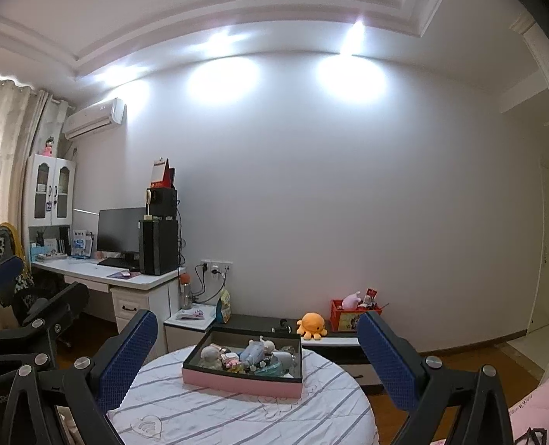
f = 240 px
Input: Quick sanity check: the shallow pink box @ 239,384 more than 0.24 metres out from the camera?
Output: yes
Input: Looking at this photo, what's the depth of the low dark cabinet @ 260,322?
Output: It's about 153.2 centimetres away.
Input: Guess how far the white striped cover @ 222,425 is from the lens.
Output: Approximately 31.6 centimetres.
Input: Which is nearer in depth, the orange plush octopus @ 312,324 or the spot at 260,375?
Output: The closer one is the spot at 260,375.
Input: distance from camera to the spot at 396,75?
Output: The depth is 161.2 centimetres.
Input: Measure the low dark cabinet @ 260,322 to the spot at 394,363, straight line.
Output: That's roughly 159.4 centimetres.
